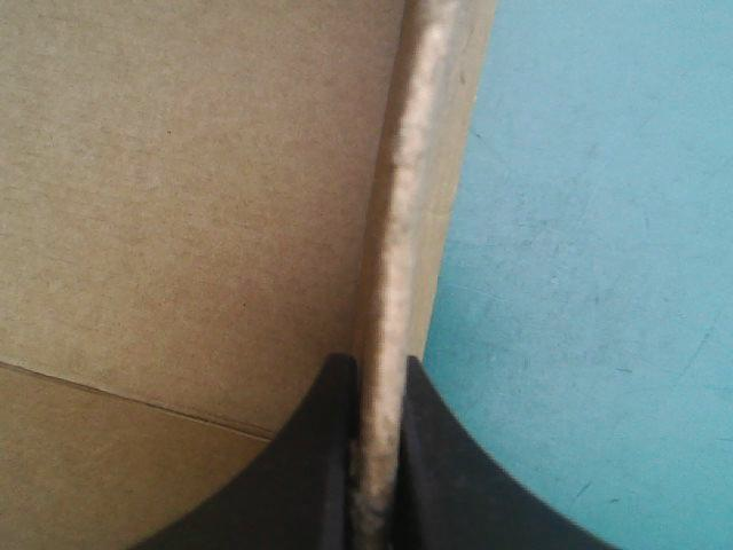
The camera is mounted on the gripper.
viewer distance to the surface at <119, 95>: 17.1 cm
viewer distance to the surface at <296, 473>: 7.6 cm
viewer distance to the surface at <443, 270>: 25.2 cm
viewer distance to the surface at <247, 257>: 17.4 cm
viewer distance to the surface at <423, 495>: 7.1 cm
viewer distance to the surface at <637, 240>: 24.8 cm
